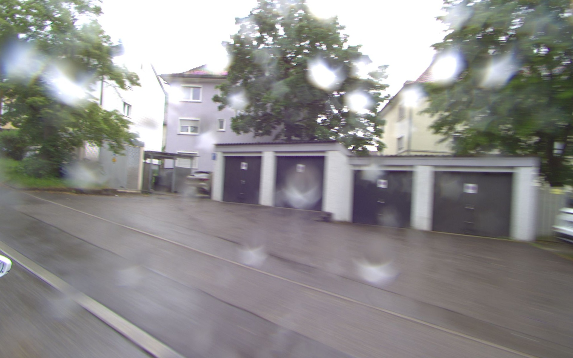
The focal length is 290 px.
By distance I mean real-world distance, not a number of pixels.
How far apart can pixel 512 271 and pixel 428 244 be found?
7.88ft

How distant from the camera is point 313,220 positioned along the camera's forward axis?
979cm

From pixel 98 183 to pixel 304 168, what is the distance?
28.0 ft

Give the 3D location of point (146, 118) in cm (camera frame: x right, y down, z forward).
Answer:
(-1576, -734, 3278)

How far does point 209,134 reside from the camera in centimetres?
2507

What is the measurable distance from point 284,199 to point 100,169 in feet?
32.0

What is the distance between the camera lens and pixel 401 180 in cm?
1137

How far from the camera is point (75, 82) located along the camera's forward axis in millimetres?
11570

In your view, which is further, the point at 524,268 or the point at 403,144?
the point at 403,144

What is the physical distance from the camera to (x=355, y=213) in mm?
12180

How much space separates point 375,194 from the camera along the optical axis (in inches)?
467

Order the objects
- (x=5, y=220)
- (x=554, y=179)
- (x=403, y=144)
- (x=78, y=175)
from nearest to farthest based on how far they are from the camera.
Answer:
(x=5, y=220) → (x=78, y=175) → (x=554, y=179) → (x=403, y=144)

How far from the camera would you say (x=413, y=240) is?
8.76 m

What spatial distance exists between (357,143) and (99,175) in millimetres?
14281

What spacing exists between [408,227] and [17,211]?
11645 mm

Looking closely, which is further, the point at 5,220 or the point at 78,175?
the point at 78,175

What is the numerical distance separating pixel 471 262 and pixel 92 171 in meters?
14.5

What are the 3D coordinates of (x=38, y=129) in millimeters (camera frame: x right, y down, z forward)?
(-10153, -2282, 12007)

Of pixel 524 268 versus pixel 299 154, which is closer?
pixel 524 268

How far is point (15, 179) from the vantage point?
10.4m

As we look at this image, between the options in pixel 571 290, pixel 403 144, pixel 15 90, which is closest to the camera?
pixel 571 290

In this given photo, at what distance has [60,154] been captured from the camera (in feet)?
38.5

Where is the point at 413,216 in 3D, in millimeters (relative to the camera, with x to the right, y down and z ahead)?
(4727, 1066, 11048)
